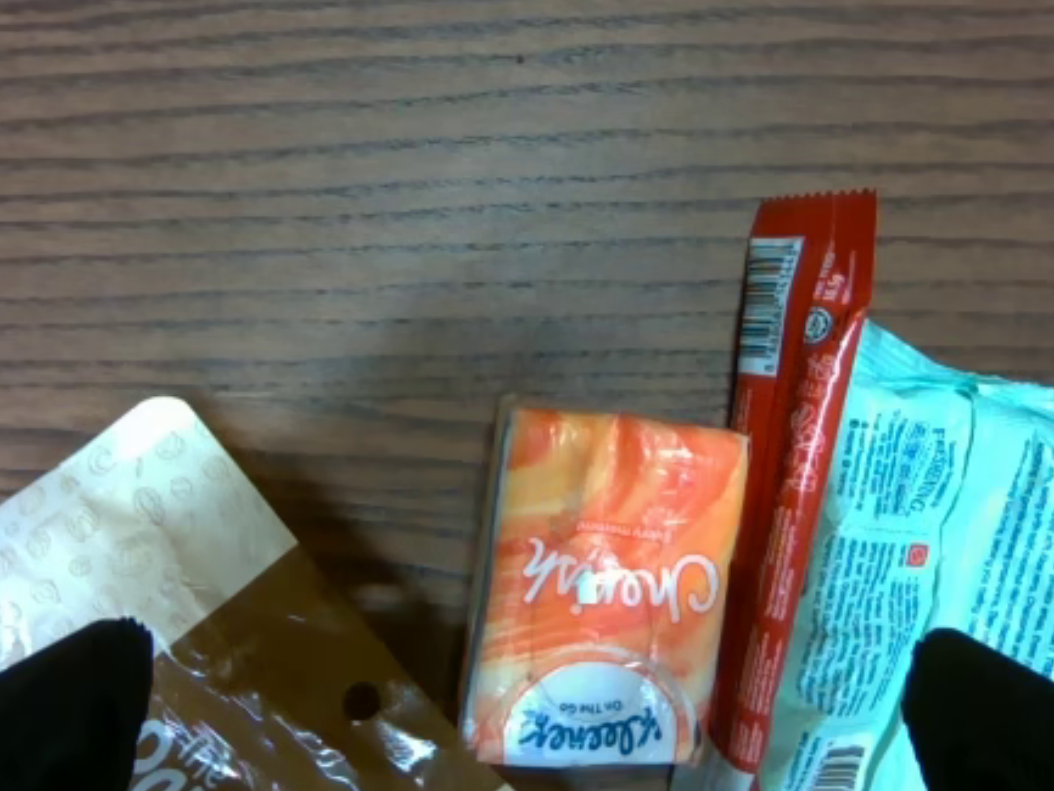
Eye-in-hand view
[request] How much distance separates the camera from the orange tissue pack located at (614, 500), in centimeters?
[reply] The orange tissue pack located at (614, 500) sits about 16cm away.
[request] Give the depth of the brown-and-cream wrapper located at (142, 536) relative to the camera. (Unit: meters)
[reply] Around 0.16m.
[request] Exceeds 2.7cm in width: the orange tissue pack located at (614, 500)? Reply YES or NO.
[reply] YES
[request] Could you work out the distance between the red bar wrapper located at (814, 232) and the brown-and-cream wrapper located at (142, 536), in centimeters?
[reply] Straight line: 16cm.
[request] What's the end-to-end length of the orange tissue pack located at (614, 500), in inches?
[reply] Best guess, 3in.
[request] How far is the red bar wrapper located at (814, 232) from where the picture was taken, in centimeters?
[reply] The camera is 17cm from the red bar wrapper located at (814, 232).
